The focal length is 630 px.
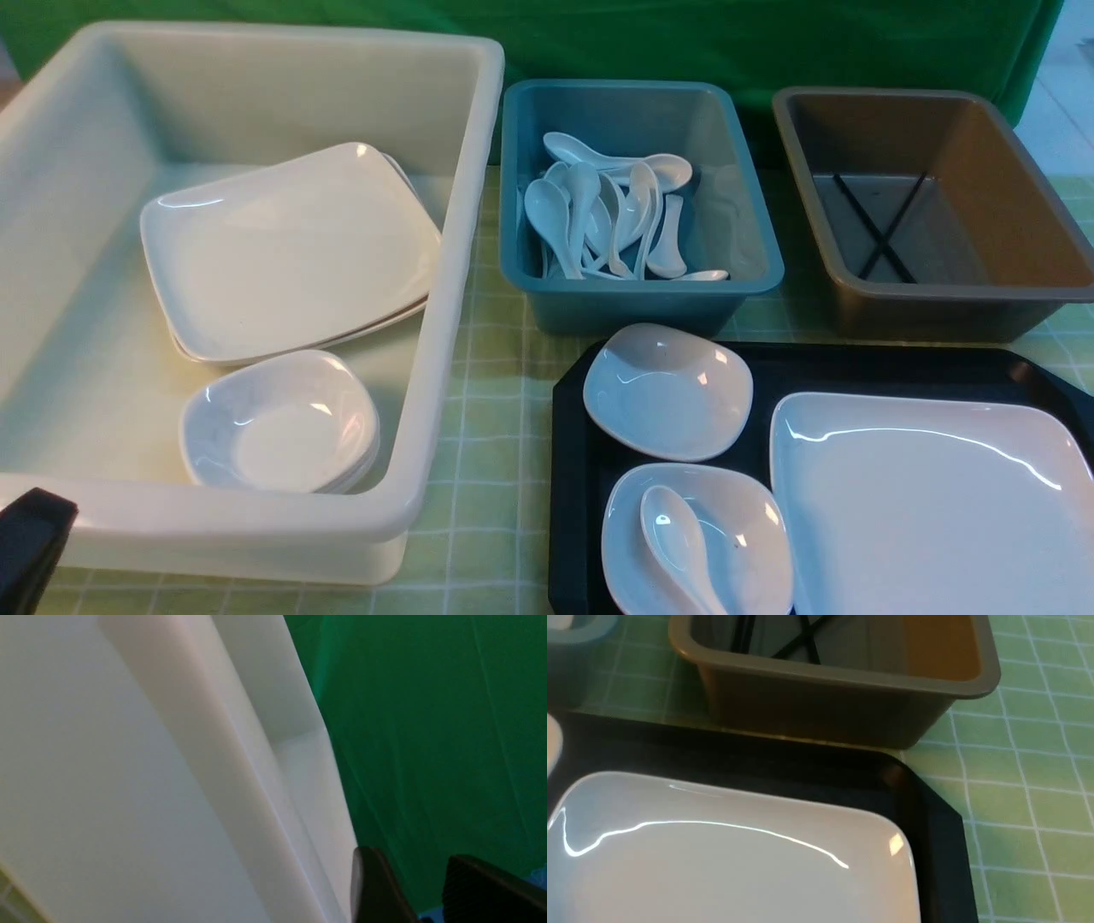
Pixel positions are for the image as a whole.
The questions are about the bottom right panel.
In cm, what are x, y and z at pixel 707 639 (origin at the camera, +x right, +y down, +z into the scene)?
(-9.2, -10.5, 51.7)

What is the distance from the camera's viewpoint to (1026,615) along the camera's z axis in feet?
2.24

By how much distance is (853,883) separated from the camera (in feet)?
1.36

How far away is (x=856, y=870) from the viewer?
16.54 inches

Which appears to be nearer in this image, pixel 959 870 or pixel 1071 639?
pixel 959 870

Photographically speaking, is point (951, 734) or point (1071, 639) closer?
point (951, 734)

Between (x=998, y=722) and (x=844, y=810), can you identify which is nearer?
(x=844, y=810)

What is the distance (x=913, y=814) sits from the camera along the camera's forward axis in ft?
1.50

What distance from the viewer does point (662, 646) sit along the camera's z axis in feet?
1.84

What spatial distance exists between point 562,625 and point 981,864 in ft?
1.24

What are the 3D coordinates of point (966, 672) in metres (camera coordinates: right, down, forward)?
(0.105, -0.070, 0.473)

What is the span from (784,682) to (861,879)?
14.3cm

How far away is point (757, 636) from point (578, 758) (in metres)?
0.21

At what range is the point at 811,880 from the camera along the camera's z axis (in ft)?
1.35

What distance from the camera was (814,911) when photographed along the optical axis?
0.40 metres

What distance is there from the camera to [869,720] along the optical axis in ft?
1.56

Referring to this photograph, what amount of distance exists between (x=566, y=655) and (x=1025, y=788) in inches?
13.87
